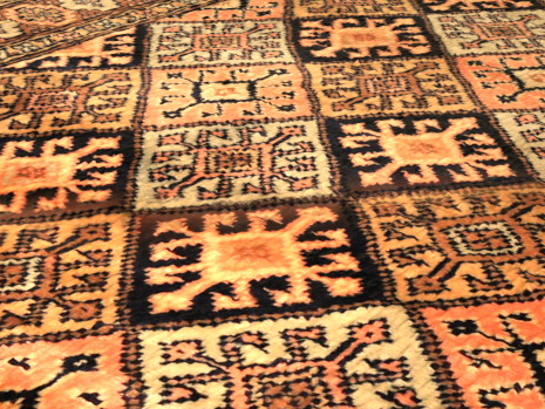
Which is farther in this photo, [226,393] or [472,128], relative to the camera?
[472,128]

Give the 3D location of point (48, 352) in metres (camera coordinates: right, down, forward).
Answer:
(-0.53, 0.35, 2.40)

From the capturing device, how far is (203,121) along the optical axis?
392 cm

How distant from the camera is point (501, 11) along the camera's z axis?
576 centimetres

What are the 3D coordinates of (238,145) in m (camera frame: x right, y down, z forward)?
(-0.12, -0.20, 3.72)

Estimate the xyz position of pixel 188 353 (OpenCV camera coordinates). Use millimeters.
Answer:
(-200, 354, 2457)

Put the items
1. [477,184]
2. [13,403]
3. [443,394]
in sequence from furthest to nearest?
[477,184], [443,394], [13,403]

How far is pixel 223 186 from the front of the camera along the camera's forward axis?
3.37 metres

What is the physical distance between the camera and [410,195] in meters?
3.45

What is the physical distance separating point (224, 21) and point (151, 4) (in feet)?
1.48

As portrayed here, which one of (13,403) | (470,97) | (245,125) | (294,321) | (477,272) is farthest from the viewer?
(470,97)

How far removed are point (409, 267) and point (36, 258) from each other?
104cm

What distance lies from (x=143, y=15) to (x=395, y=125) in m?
1.71

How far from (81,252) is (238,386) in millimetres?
754

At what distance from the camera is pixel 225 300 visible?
2.70 metres

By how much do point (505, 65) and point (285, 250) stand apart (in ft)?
7.27

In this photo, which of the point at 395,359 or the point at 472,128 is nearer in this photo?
the point at 395,359

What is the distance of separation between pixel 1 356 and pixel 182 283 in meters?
0.58

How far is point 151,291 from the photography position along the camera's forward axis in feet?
8.92

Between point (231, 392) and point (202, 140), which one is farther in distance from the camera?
point (202, 140)

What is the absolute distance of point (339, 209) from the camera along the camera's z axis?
10.8 feet

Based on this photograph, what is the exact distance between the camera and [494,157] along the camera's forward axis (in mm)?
3809

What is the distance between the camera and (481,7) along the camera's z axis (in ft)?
19.1
